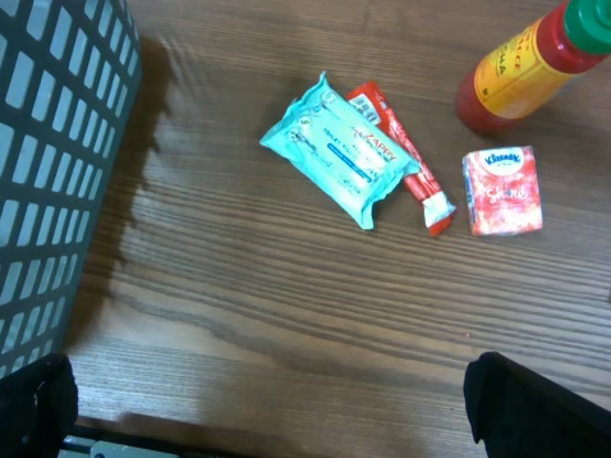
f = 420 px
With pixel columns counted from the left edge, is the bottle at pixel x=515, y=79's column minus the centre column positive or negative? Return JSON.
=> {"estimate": "positive"}
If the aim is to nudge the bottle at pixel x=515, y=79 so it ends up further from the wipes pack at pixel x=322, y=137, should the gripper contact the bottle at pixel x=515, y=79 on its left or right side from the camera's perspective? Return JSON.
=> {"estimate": "left"}
